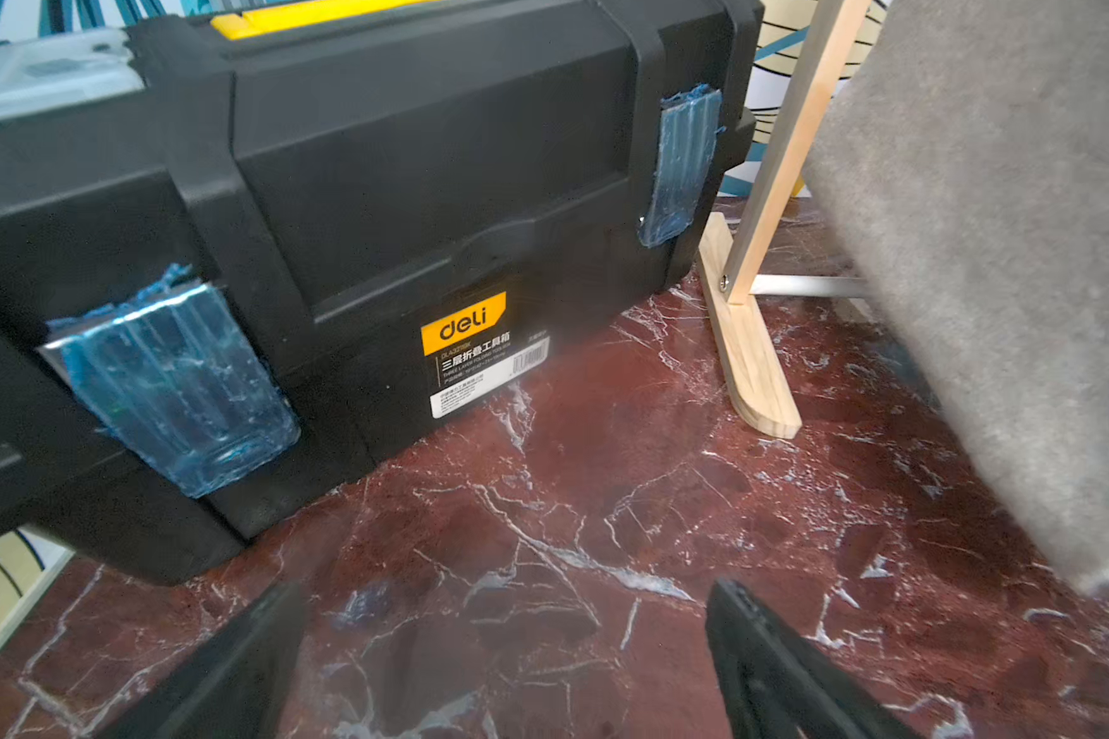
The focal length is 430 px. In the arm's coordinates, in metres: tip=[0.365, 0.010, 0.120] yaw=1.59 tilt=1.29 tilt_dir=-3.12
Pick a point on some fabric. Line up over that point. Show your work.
Fabric: at (959, 160)
Going straight down, the gripper lands at: (506, 706)
Gap right in the picture: about 0.213 m
Gap up in the picture: about 0.165 m
Picture right, in the arm's axes = (cos(yaw), sin(yaw)) = (cos(1.59), sin(1.59)) = (-0.019, 1.000)
Picture up, in the arm's axes = (-sin(yaw), cos(yaw)) = (-1.000, -0.019)
Move = gap right * picture right + gap up * picture up = 0.213 * (-0.019, 1.000) + 0.165 * (-1.000, -0.019) = (-0.169, 0.210) m
Target = tip + move = (0.365, 0.010) + (-0.169, 0.210) = (0.196, 0.220) m
Length of the move = sqrt((-0.169)^2 + 0.210^2) = 0.270 m
Lined up to begin with (within 0.02 m)? 0.270 >= 0.02, so no
